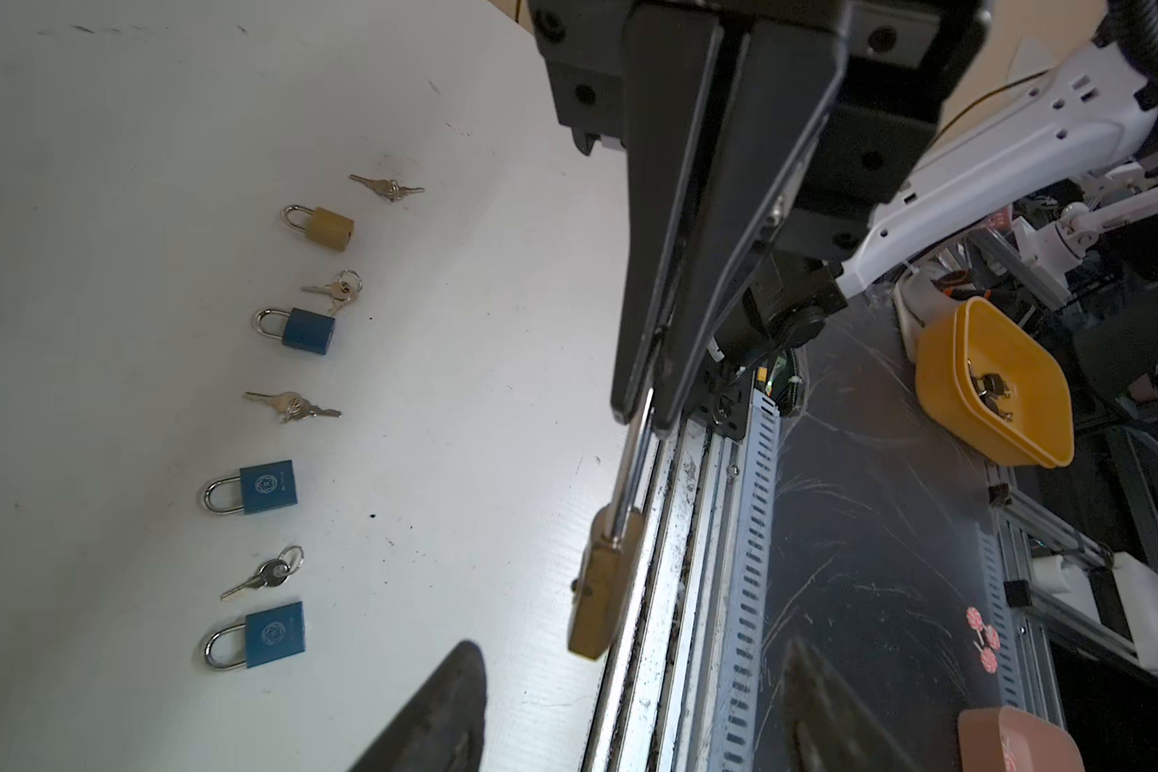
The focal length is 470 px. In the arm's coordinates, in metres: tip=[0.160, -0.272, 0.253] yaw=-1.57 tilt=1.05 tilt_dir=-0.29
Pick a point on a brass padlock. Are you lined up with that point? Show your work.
Brass padlock: at (597, 593)
Where the gripper would land if it went straight down: (604, 674)
Error right in the image ≈ -0.005 m
Error up in the image ≈ 0.015 m
Image right, in the arm's axes = (cos(yaw), sin(yaw)) = (cos(-1.57), sin(-1.57)) = (0.001, -1.000)
Image up, in the arm's axes = (-sin(yaw), cos(yaw)) = (1.000, 0.001)
Move = error right × image right + error up × image up = -0.005 × (0.001, -1.000) + 0.015 × (1.000, 0.001) = (0.015, 0.005) m
Target = tip + move = (0.160, -0.272) + (0.015, 0.005) = (0.175, -0.267) m
Length of the move = √(0.015² + 0.005²) = 0.016 m
Lined up (within 0.02 m)? 0.016 < 0.02, so yes
